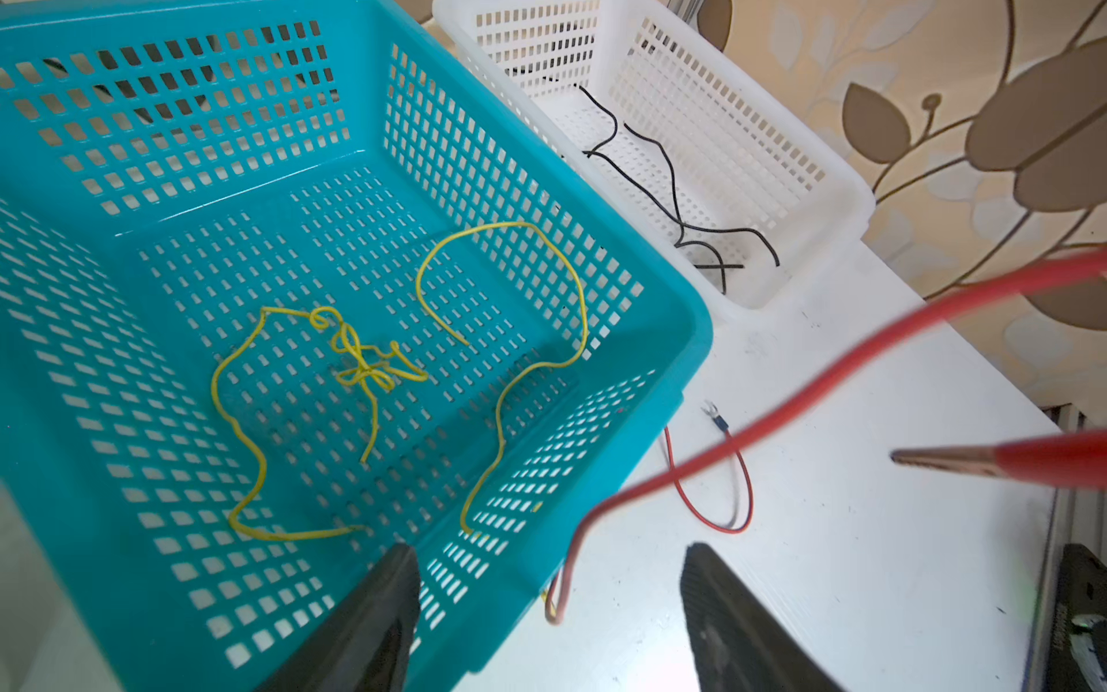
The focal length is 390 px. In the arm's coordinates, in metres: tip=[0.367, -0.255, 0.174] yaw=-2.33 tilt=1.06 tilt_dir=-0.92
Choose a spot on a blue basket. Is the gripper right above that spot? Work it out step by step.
Blue basket: pixel (248, 154)
Going straight down, the gripper lands at: (510, 583)
Gap right in the picture: about -0.193 m
Gap up in the picture: about 0.255 m
Picture right, in the arm's axes = (cos(yaw), sin(yaw)) = (cos(-2.33), sin(-2.33)) = (-0.688, -0.725)
Picture up, in the arm's axes = (-sin(yaw), cos(yaw)) = (0.725, -0.688)
Move = gap right * picture right + gap up * picture up = -0.193 * (-0.688, -0.725) + 0.255 * (0.725, -0.688) = (0.318, -0.036) m
Target = tip + move = (0.367, -0.255) + (0.318, -0.036) = (0.685, -0.291) m
Distance to move = sqrt(0.318^2 + (-0.036)^2) = 0.320 m
Lined up (within 0.02 m)? 0.320 >= 0.02, so no
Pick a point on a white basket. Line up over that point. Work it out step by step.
White basket: pixel (763, 176)
Going straight down, the gripper lands at: (510, 583)
Gap right in the picture: about 0.252 m
Gap up in the picture: about 0.341 m
Picture right, in the arm's axes = (cos(yaw), sin(yaw)) = (cos(-2.33), sin(-2.33)) = (-0.688, -0.725)
Picture up, in the arm's axes = (-sin(yaw), cos(yaw)) = (0.725, -0.688)
Move = gap right * picture right + gap up * picture up = 0.252 * (-0.688, -0.725) + 0.341 * (0.725, -0.688) = (0.074, -0.417) m
Target = tip + move = (0.367, -0.255) + (0.074, -0.417) = (0.441, -0.672) m
Distance to move = sqrt(0.074^2 + (-0.417)^2) = 0.424 m
Lined up already (within 0.02 m)? 0.424 >= 0.02, so no
